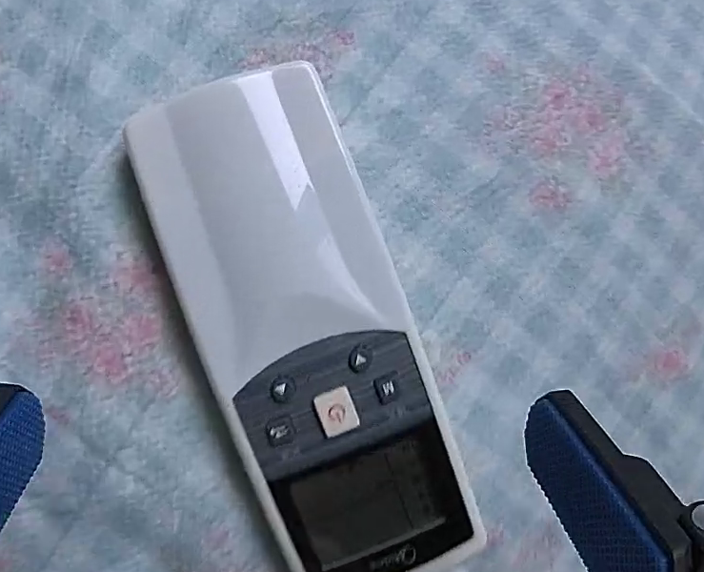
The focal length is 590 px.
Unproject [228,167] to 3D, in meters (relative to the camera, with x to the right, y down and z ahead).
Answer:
(-0.032, -0.031, 0.147)

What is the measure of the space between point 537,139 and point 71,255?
0.148 m

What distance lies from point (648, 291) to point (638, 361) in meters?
0.024

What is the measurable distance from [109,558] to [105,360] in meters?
0.063

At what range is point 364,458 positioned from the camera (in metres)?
0.154

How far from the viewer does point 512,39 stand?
0.585 feet

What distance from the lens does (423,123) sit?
0.172 meters

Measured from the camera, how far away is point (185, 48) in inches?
6.27

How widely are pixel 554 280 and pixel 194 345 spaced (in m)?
0.112

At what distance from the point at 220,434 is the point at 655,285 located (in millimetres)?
152

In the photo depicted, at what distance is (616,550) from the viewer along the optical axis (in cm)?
8.0

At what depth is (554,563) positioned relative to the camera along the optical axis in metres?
0.181

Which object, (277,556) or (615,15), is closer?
(277,556)

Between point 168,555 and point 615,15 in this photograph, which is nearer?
point 168,555

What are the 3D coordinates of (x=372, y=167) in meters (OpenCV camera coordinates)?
(0.006, -0.035, 0.169)

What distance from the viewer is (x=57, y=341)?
0.503 ft

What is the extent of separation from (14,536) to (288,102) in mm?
156

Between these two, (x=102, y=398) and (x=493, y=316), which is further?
(x=493, y=316)

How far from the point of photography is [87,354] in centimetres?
15.5

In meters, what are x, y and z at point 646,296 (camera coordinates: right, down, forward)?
(0.103, 0.006, 0.186)

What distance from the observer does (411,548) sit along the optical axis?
6.17 inches
